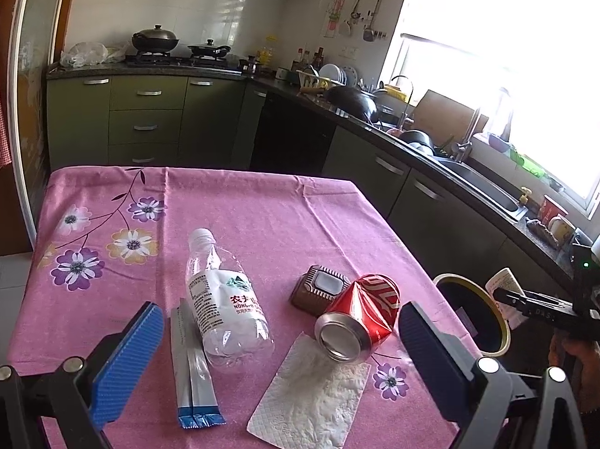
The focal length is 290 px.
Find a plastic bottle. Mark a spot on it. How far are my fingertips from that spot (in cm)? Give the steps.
Where the fingertips would meet: at (279, 301), depth ≈ 13.1 cm
Plastic bottle: at (229, 316), depth ≈ 22.3 cm
Ahead = object depth - fingertip depth = 22.3 - 13.1 = 9.2 cm
Right of the fingertips ≈ -4.1 cm
Down from the fingertips ≈ 3.9 cm
Straight-line distance = sqrt(ahead^2 + right^2 + down^2) = sqrt(9.2^2 + (-4.1)^2 + 3.9^2) = 10.8 cm
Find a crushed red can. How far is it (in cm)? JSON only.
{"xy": [356, 323], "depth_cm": 25.1}
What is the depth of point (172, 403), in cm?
20.1
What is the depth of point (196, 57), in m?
1.678
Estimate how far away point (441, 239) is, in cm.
83.5
